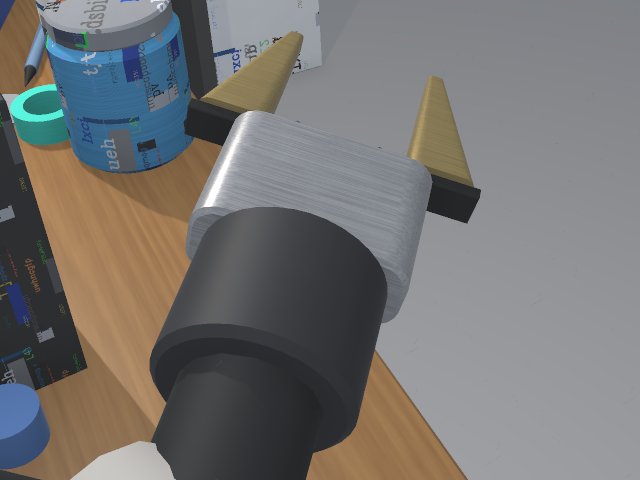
depth offset the pen near [35, 55] relative to the jar near [120, 81] (inches) = 6.3
depth offset the spot at pixel [45, 370] relative to the spot at pixel [188, 116] (inches) = 3.3
depth offset the spot at pixel [504, 115] relative to the spot at pixel [107, 345] (inches) = 65.9
